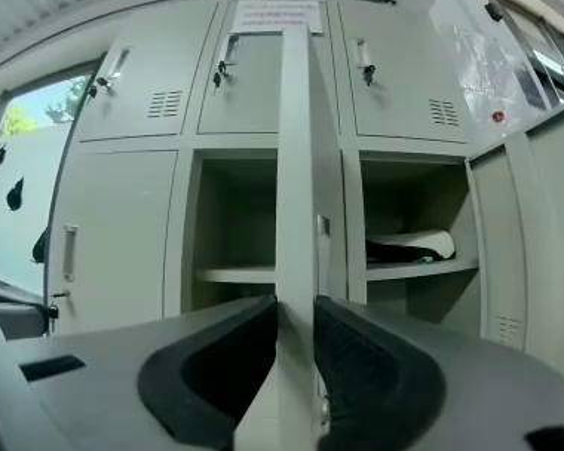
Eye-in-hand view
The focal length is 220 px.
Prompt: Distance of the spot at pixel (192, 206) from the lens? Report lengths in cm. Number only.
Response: 37.6

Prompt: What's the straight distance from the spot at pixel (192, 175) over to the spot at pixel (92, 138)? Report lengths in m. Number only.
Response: 0.266

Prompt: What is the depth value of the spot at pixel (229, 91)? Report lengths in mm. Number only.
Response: 380

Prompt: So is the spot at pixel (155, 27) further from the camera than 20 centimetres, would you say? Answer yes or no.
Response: yes

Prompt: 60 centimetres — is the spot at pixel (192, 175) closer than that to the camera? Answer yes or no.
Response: yes

